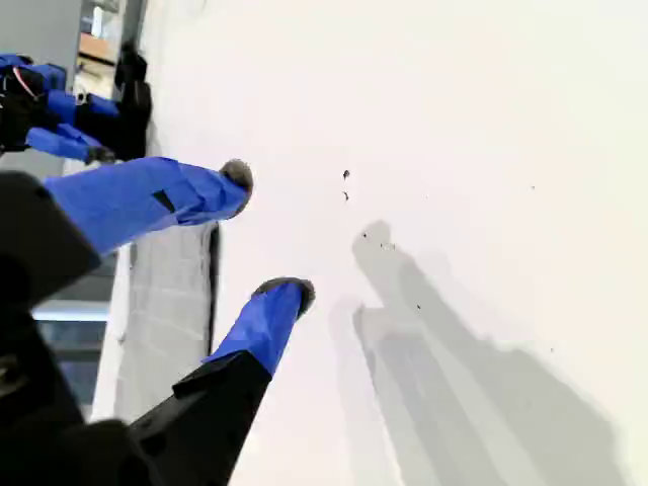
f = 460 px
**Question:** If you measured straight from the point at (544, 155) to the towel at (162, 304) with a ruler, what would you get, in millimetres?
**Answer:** 354 millimetres or so.

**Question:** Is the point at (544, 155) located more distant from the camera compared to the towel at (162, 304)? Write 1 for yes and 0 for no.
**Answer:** 0

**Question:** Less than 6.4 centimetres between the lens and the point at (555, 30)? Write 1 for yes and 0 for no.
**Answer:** 0

